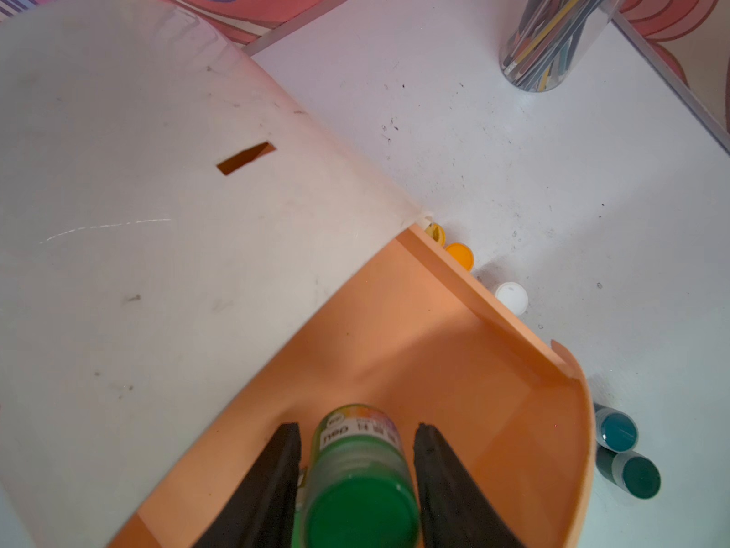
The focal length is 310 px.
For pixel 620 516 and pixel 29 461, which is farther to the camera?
pixel 620 516

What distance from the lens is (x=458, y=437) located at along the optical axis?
15.1 cm

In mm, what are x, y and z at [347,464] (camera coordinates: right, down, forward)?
(-5, 47, 81)

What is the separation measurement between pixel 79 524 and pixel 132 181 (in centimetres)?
9.5

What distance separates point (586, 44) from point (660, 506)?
0.437m

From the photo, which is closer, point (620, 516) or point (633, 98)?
point (620, 516)

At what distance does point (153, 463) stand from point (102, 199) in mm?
80

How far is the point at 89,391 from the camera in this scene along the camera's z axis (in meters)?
0.084

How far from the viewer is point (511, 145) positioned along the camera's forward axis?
364mm

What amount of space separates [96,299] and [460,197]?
0.339 metres

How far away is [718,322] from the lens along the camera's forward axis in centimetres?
33.0

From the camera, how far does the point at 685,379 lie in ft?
1.056

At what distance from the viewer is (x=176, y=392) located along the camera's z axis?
0.083 meters

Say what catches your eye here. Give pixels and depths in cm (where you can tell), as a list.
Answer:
- upright green can (360,513): 7.8 cm
- pulled-out peach drawer (461,381)
- chest (127,212): 9.9 cm

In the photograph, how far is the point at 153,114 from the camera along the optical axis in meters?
0.111

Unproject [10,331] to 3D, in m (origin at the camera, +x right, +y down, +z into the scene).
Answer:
(-0.107, 0.016, 0.089)

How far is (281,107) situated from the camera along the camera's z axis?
5.04 inches

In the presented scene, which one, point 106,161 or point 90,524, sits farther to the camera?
point 106,161
